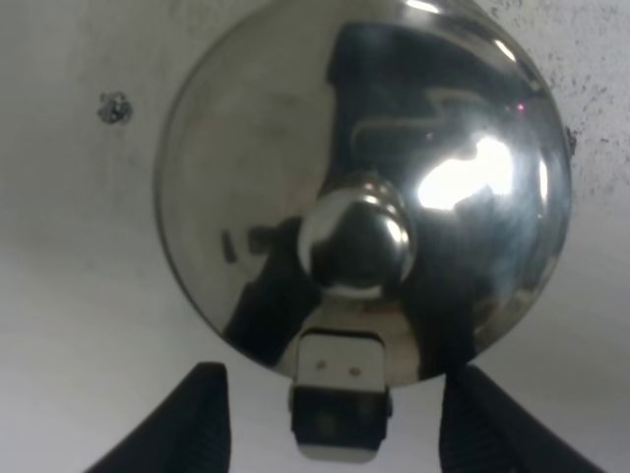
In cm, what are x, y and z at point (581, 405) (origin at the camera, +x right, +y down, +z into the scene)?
(10.1, 6.5, 22.9)

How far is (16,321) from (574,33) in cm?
23.0

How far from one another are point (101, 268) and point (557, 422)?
18.5cm

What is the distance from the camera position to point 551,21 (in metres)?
0.183

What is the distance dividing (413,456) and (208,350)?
0.094m

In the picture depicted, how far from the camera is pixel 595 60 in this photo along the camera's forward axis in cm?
18.5

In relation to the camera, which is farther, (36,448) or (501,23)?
(36,448)

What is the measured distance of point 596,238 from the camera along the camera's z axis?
20.6cm

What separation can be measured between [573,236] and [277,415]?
0.134m

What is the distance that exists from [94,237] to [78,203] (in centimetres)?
1.4

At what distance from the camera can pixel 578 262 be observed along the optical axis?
21.0 centimetres

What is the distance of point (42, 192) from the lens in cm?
22.4

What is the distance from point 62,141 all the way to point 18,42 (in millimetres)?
35

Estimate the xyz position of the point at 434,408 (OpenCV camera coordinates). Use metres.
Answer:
(0.047, 0.068, 0.235)

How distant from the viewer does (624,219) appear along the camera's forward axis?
20.3 centimetres

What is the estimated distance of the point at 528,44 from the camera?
0.186 m

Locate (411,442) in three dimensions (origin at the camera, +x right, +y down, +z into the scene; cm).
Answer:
(3.9, 8.4, 24.3)

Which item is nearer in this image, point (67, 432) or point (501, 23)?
point (501, 23)

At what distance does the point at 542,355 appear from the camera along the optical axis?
0.735 feet

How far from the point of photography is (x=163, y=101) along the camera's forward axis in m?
0.204
